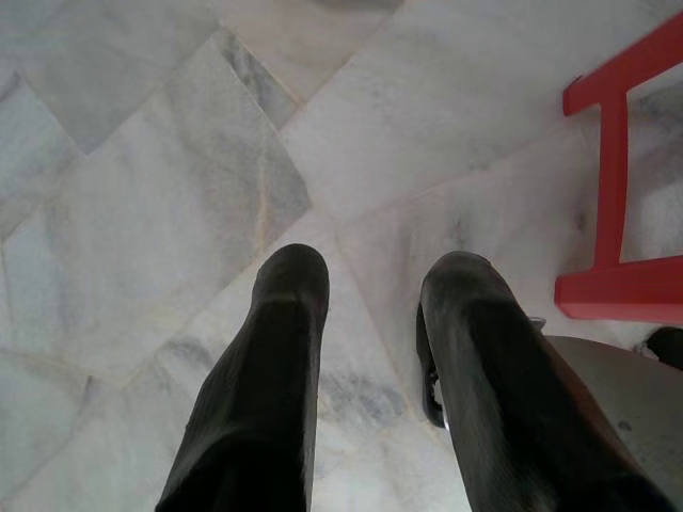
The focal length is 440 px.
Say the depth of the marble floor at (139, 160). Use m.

0.716 m.

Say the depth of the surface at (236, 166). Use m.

0.689 m.

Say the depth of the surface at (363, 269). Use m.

0.657 m.

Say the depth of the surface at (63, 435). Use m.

0.729 m.

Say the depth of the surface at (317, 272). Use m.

0.093 m.

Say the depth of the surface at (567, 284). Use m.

0.583 m.

